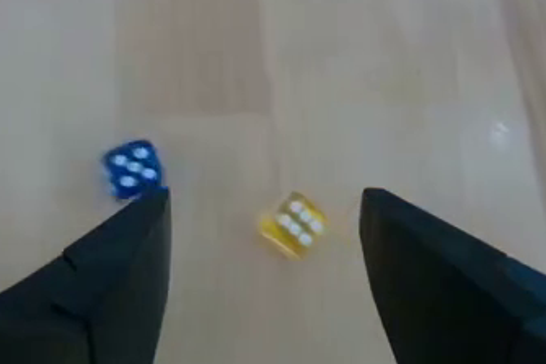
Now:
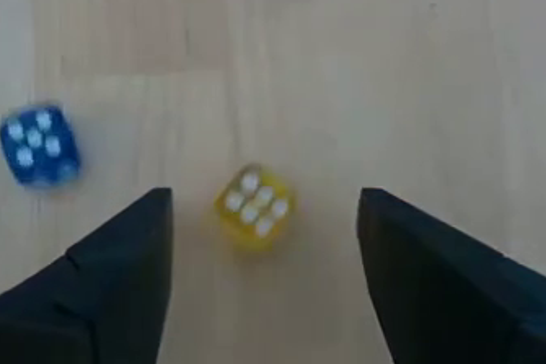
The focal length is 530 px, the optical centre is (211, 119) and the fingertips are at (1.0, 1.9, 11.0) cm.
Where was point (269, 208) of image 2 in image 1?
[309, 226]
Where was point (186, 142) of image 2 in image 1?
[239, 172]
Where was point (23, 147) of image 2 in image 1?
[125, 172]
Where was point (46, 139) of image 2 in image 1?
[145, 166]
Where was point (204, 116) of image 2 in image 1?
[252, 151]
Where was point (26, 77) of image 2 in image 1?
[111, 114]
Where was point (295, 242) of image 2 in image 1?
[321, 252]
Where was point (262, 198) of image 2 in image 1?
[304, 218]
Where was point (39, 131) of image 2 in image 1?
[138, 159]
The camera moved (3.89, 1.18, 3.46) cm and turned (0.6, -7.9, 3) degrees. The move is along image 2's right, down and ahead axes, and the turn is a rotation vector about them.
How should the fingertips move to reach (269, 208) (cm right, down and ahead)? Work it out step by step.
Match in image 1: (309, 226)
Lens distortion: small
With the camera's turn undone = (309, 226) rotated by (-0.6, 7.9, -3) degrees = (393, 228)
Disparity in x = 393 − 269 = 124 px
Pixels from centre = 393 − 211 = 182 px
Depth = (focal length × move right − pixels from centre × move ahead) ÷ disparity = (530 × 3.89 − 182 × 3.46) ÷ 124 = (2061.7 − 629.72) ÷ 124 = 1431.98 ÷ 124 = 11.5 cm
Right of the camera = (x − centre x) × depth ÷ focal length = (269 − 211) × 11.5 ÷ 530 = 1.3 cm
Down from the camera = (y − centre y) × depth ÷ focal length = (208 − 119) × 11.5 ÷ 530 = 1.9 cm
Offset = (right, down, depth) − fingertips = (1.3, 1.9, 11.5) − (1.0, 1.9, 11.0) = (0.3, 0.0, 0.5) cm
Between the fingers? maybe
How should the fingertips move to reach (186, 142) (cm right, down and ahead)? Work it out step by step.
Match in image 1: (239, 172)
Lens distortion: small
With the camera's turn undone = (239, 172) rotated by (-0.6, 7.9, -3) degrees = (316, 175)
Disparity in x = 316 − 186 = 130 px
Pixels from centre = 316 − 211 = 105 px
Depth = (focal length × move right − pixels from centre × move ahead) ÷ disparity = (530 × 3.89 − 105 × 3.46) ÷ 130 = (2061.7 − 363.3) ÷ 130 = 1698.4 ÷ 130 = 13.1 cm
Right of the camera = (x − centre x) × depth ÷ focal length = (186 − 211) × 13.1 ÷ 530 = -0.6 cm
Down from the camera = (y − centre y) × depth ÷ focal length = (142 − 119) × 13.1 ÷ 530 = 0.6 cm
Offset = (right, down, depth) − fingertips = (-0.6, 0.6, 13.1) − (1.0, 1.9, 11.0) = (-1.6, -1.3, 2.1) cm
Between the fingers? no
